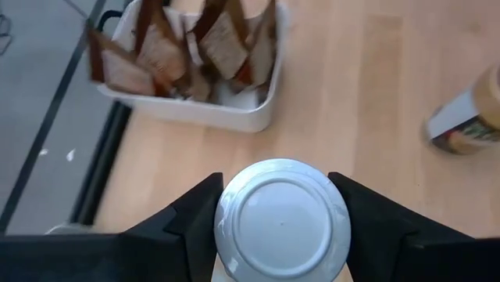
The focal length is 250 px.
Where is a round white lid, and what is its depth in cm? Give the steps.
Location: (282, 230)
Opposite edges: (215, 220), (348, 219)
Apparent span = sqrt((348 - 215)^2 + (220 - 219)^2) = 133 px
Actual span: about 4.4 cm
Depth = focal length * actual span / apparent span = 250 * 4.4 / 133 = 8.3 cm
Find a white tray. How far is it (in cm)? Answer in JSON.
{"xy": [247, 121], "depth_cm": 27.0}
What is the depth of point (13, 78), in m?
1.501
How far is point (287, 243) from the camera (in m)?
0.081
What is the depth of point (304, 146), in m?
0.305
